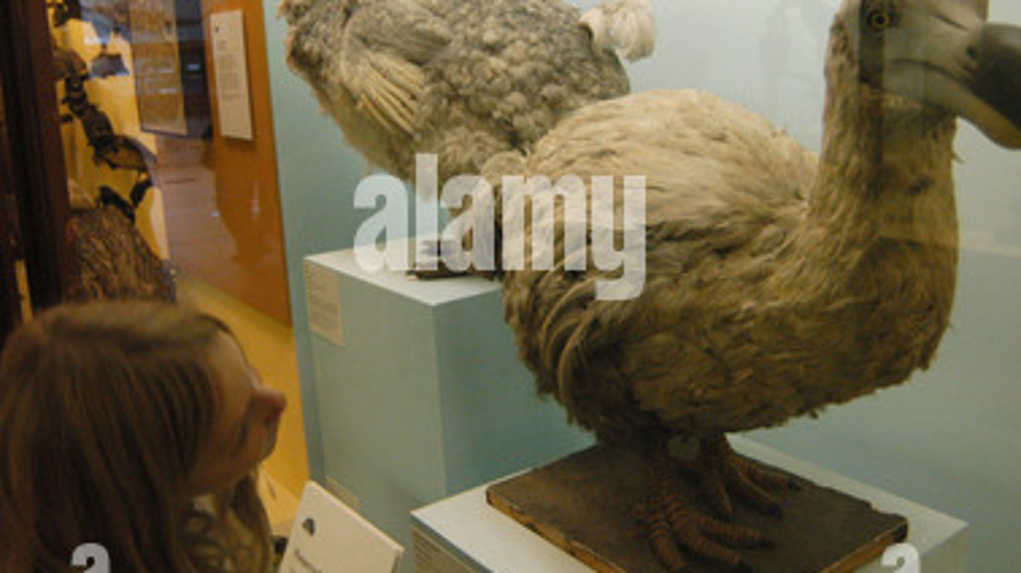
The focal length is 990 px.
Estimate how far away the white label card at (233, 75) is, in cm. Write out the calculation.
Opposite edges: (225, 10), (236, 140)
True span ~ 28.6 cm
Apparent span = sqrt((236 - 225)**2 + (140 - 10)**2) = 130 px
Distance from the camera = focal length * true span / apparent span = 990 * 28.6 / 130 = 217.8 cm
